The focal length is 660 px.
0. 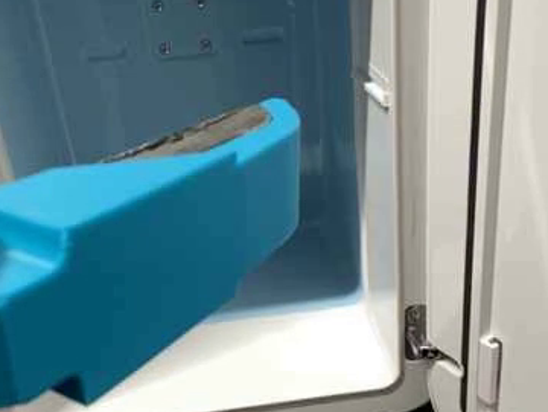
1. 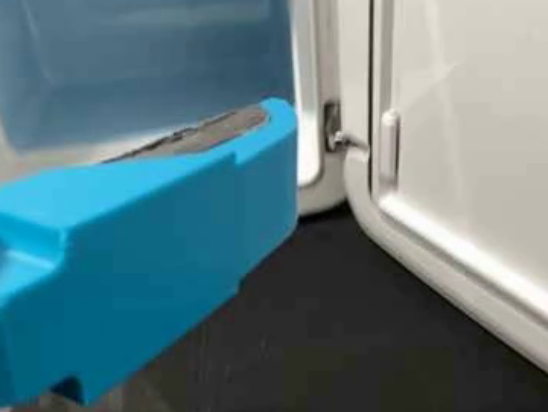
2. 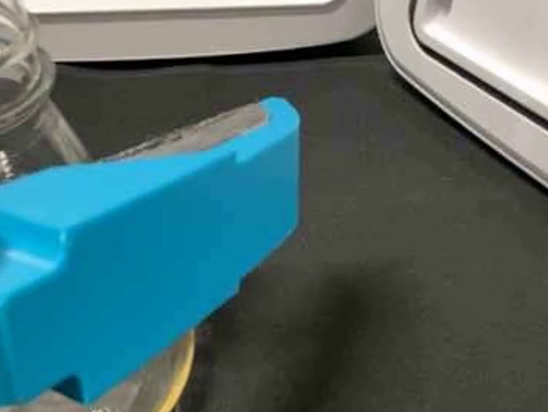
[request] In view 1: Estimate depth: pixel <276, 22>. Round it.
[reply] 52 cm
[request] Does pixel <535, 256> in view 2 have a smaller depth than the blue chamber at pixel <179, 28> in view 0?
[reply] Yes
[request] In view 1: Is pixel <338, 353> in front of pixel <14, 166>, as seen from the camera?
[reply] Yes
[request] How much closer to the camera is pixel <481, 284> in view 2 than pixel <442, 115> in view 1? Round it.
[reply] 7 cm
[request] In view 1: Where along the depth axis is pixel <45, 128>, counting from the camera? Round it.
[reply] 49 cm
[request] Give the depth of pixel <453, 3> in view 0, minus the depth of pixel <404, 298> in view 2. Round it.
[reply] 4 cm
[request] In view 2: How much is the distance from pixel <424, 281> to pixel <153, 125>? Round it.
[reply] 14 cm
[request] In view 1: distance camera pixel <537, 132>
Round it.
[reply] 26 cm
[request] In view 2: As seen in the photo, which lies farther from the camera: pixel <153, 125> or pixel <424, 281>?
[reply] Pixel <153, 125>
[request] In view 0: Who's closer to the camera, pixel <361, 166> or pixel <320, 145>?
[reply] Pixel <361, 166>
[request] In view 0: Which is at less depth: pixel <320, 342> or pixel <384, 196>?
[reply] Pixel <384, 196>
